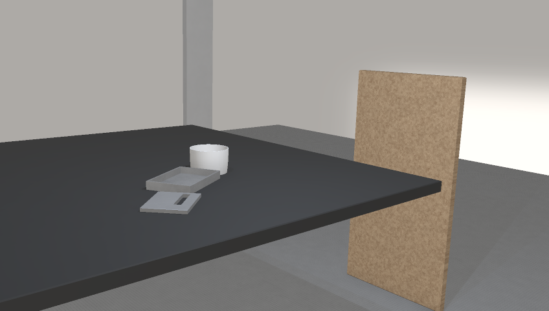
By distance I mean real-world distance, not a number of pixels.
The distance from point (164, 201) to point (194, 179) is 20.8 centimetres.
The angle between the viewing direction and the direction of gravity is 78°.
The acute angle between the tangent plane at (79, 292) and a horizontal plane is 90°.
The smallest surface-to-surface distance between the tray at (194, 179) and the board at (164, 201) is 1.1 centimetres.
